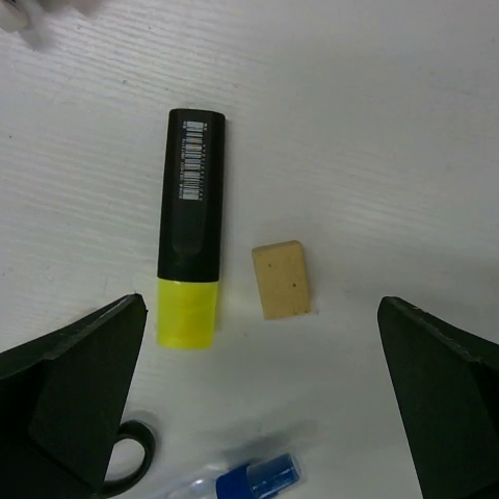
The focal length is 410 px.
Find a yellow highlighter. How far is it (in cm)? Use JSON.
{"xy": [190, 231], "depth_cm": 17.4}
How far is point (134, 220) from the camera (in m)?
0.19
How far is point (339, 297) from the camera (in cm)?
19.6
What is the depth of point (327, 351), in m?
0.20
